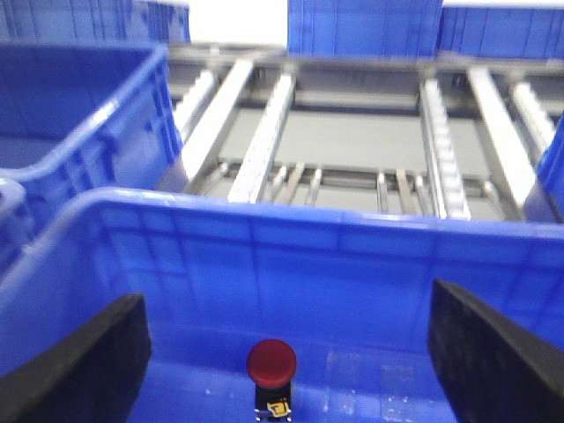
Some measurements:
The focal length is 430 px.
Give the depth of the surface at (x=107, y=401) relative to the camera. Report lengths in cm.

~9.3 centimetres

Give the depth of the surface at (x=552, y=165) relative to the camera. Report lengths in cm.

~57.6 centimetres

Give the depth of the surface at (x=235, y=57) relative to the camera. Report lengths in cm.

~99.3 centimetres

